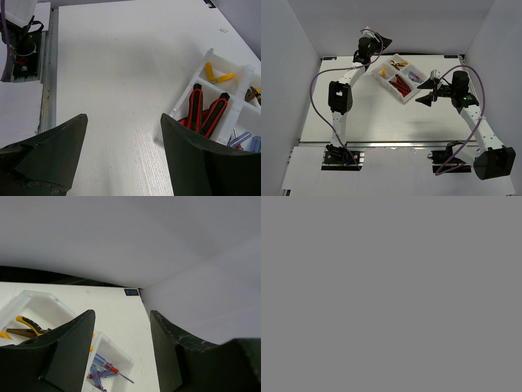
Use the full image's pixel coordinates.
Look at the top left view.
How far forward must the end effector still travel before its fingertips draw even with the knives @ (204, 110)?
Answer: 16.8cm
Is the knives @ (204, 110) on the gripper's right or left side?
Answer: right
